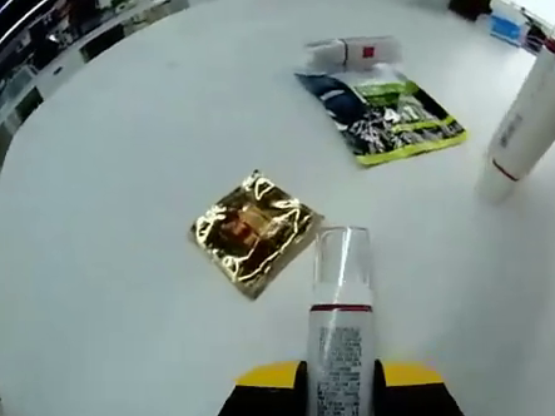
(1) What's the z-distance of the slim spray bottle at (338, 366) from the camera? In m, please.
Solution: Looks like 0.089 metres.
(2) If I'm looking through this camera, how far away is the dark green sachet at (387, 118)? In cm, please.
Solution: That's 20.6 centimetres.
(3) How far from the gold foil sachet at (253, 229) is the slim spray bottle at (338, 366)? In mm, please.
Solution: Looks like 94 millimetres.
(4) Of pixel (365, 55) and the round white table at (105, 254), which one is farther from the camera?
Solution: That's pixel (365, 55).
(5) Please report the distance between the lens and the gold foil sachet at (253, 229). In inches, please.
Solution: 6.3 inches from the camera.
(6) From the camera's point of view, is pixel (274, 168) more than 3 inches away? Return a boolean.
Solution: True
